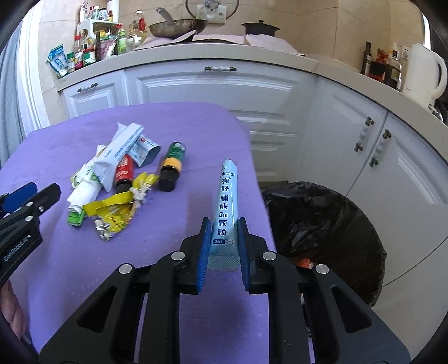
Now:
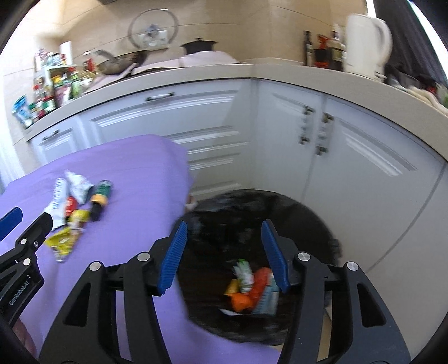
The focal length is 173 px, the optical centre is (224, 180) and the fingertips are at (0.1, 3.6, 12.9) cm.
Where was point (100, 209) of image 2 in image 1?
[176, 177]
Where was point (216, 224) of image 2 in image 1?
[281, 212]
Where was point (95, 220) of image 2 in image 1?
[166, 191]
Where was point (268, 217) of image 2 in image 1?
[327, 214]
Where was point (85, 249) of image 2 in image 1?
[143, 227]
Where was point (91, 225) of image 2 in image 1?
[159, 196]
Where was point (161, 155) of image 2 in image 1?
[238, 130]
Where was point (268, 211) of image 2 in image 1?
[328, 209]
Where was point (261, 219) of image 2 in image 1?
[320, 215]
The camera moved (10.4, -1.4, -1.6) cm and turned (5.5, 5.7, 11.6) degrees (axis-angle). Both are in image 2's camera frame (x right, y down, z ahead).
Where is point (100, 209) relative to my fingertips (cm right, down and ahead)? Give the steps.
In image 1: (176, 177)
Lens distortion: too large to triangulate
Estimated depth ≈ 19.1 cm
Right of the camera ≈ -17.2 cm
Down from the camera ≈ 4.0 cm
From the fingertips = (right, down, depth) − fingertips = (-17.2, 4.0, 19.1) − (0.1, 3.6, 12.9) = (-17.3, 0.4, 6.2) cm
Between the fingers? no
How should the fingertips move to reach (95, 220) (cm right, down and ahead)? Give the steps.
In image 1: (166, 191)
Lens distortion: too large to triangulate
Estimated depth ≈ 18.5 cm
Right of the camera ≈ -17.8 cm
Down from the camera ≈ 5.5 cm
From the fingertips = (right, down, depth) − fingertips = (-17.8, 5.5, 18.5) − (0.1, 3.6, 12.9) = (-17.9, 1.9, 5.6) cm
Between the fingers? no
